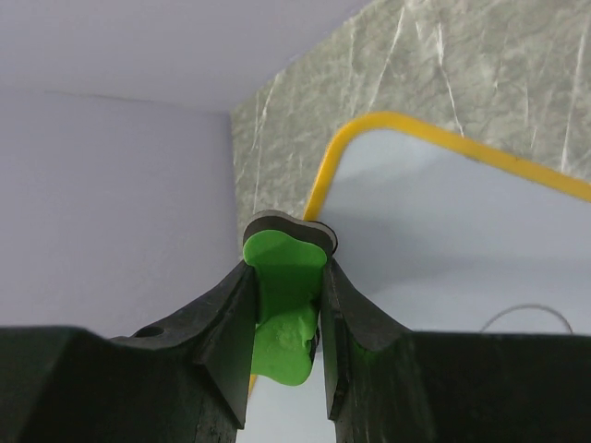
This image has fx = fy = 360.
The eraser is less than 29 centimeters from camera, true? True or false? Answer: true
